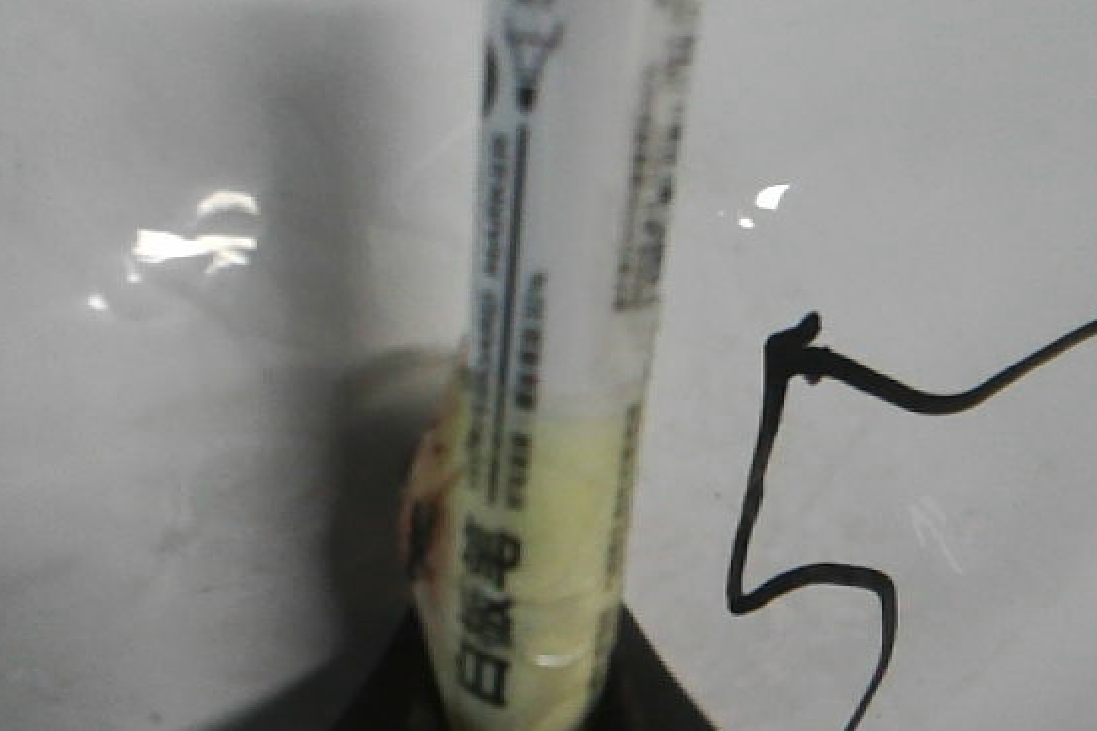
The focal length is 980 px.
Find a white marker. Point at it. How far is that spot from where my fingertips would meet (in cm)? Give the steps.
Where the fingertips would meet: at (513, 672), depth ≈ 11.6 cm
White marker: at (526, 463), depth ≈ 7.5 cm
Ahead = object depth − fingertip depth = 7.5 − 11.6 = -4.1 cm
Right of the fingertips ≈ 0.1 cm
Down from the fingertips ≈ -2.8 cm
Distance = √(ahead² + right² + down²) = √((-4.1)² + 0.1² + (-2.8)²) = 5.0 cm
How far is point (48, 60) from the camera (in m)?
0.071
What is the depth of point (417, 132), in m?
0.086
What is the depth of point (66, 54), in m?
0.071
